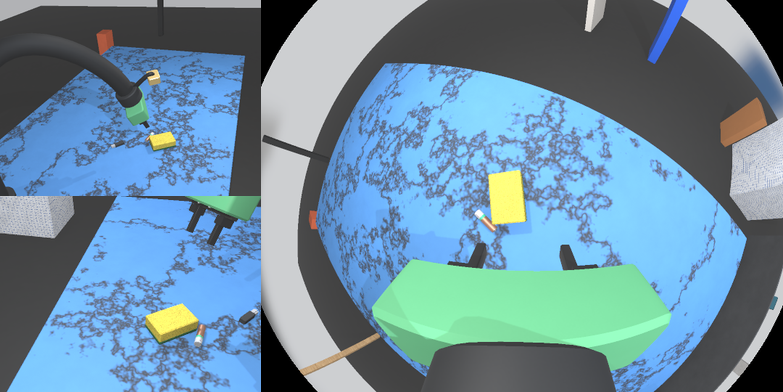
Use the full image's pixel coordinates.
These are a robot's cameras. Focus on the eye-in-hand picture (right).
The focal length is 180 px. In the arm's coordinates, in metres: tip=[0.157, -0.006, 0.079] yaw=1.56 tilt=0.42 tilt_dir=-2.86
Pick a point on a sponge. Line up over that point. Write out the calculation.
Sponge: at (507, 197)
Spot straight below the gripper: (535, 233)
Gap right in the picture: about -0.048 m
Gap up in the picture: about 0.061 m
Picture right, in the arm's axes = (cos(yaw), sin(yaw)) = (cos(1.56), sin(1.56)) = (0.011, 1.000)
Picture up, in the arm's axes = (-sin(yaw), cos(yaw)) = (-1.000, 0.011)
Move = gap right * picture right + gap up * picture up = -0.048 * (0.011, 1.000) + 0.061 * (-1.000, 0.011) = (-0.062, -0.047) m
New position = tip + move = (0.157, -0.006) + (-0.062, -0.047) = (0.095, -0.053) m
Distance to move = sqrt((-0.062)^2 + (-0.047)^2) = 0.078 m
Already lined up (within 0.02 m)? 0.078 >= 0.02, so no
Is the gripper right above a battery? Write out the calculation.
Battery: at (485, 221)
Spot straight below the gripper: (535, 233)
Gap right in the picture: about -0.090 m
Gap up in the picture: about 0.020 m
Picture right, in the arm's axes = (cos(yaw), sin(yaw)) = (cos(1.56), sin(1.56)) = (0.011, 1.000)
Picture up, in the arm's axes = (-sin(yaw), cos(yaw)) = (-1.000, 0.011)
Move = gap right * picture right + gap up * picture up = -0.090 * (0.011, 1.000) + 0.020 * (-1.000, 0.011) = (-0.021, -0.090) m
New position = tip + move = (0.157, -0.006) + (-0.021, -0.090) = (0.136, -0.096) m
Distance to move = sqrt((-0.021)^2 + (-0.090)^2) = 0.092 m
Lined up (within 0.02 m)? 0.092 >= 0.02, so no
